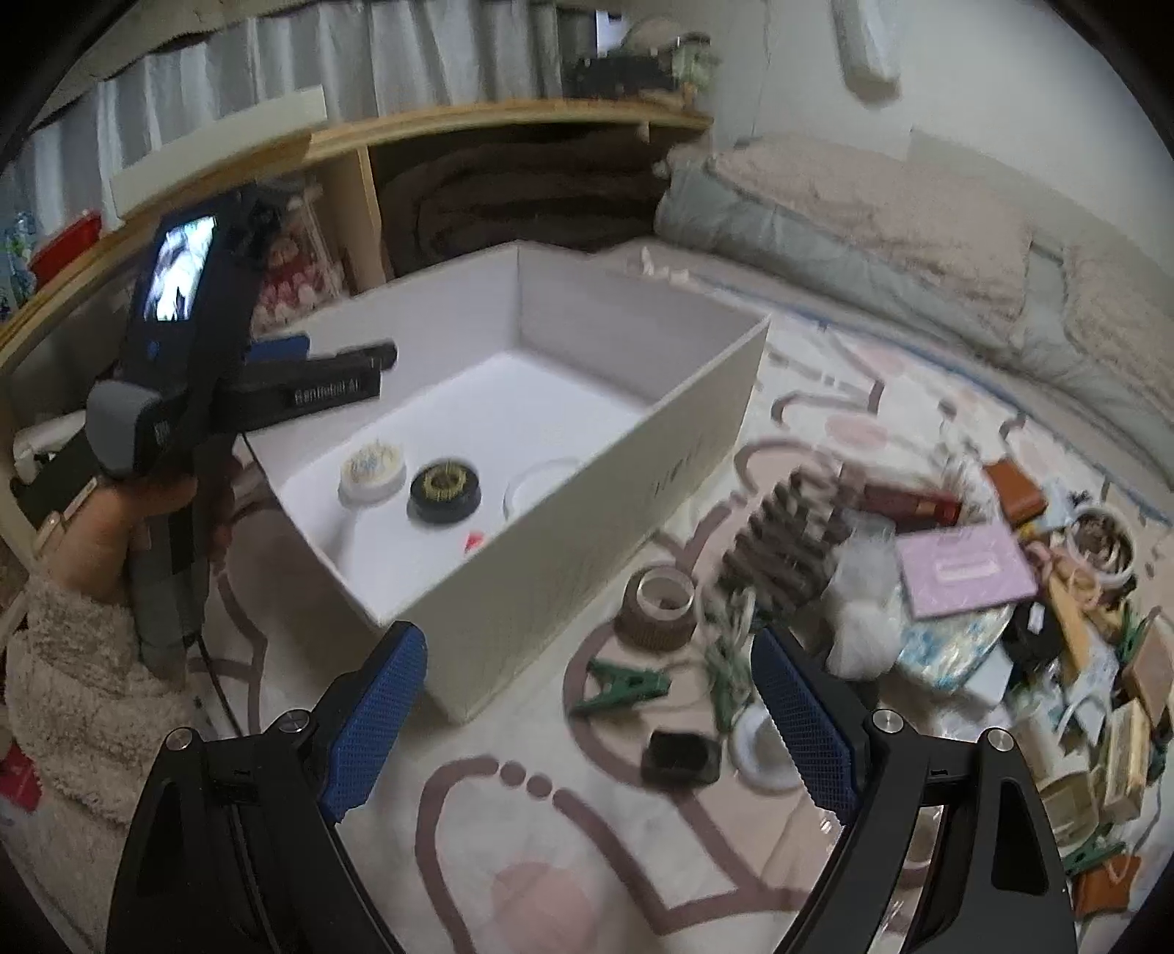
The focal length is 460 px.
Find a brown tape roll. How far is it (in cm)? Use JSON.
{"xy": [661, 606], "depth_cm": 23.2}
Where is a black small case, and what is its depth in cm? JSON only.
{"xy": [683, 756], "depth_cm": 17.5}
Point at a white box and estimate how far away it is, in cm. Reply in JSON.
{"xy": [624, 514], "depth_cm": 23.5}
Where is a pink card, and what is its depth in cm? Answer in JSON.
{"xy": [962, 569], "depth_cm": 20.9}
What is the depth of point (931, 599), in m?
0.206
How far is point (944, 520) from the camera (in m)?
0.250
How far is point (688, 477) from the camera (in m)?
0.293
